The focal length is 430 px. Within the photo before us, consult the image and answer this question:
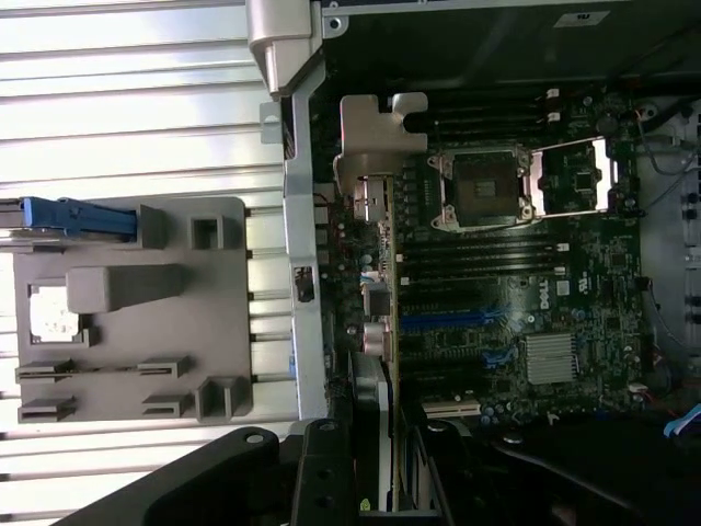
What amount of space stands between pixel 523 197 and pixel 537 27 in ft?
0.47

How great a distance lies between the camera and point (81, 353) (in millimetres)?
403

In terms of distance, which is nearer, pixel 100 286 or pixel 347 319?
pixel 100 286

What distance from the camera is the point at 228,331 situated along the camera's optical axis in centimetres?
40.6

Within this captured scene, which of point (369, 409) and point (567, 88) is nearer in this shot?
point (369, 409)

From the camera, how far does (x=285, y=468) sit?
0.10 meters

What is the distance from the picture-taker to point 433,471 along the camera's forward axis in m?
0.09

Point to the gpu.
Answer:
[381,274]

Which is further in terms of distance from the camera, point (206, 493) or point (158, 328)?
point (158, 328)

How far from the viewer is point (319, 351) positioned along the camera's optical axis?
0.798 ft

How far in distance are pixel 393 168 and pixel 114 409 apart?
0.39 meters

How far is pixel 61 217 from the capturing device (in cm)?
26.6

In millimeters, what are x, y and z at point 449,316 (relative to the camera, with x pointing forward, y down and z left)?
(392, 43, -91)

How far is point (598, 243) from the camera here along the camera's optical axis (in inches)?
15.54

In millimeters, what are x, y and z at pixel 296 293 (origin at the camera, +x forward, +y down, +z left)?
(242, 14, 30)

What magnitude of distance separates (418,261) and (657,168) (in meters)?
0.22

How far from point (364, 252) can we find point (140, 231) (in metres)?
0.19

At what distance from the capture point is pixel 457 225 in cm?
39.0
